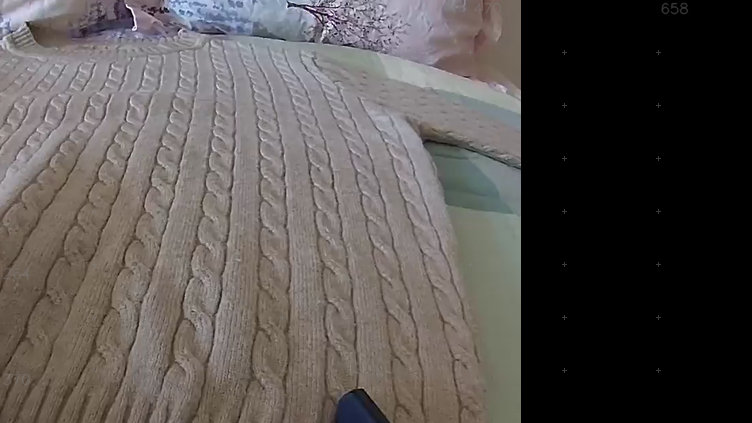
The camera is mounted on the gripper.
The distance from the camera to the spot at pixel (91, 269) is 14 cm.
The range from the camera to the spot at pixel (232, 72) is 34 cm.
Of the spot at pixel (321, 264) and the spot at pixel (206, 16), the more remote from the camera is the spot at pixel (206, 16).
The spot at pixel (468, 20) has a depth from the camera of 45 cm.
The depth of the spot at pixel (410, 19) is 44 cm.
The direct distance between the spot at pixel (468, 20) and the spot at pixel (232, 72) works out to 34 cm.
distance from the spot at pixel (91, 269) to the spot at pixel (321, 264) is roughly 9 cm
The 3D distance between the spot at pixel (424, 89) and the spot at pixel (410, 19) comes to 10 cm.
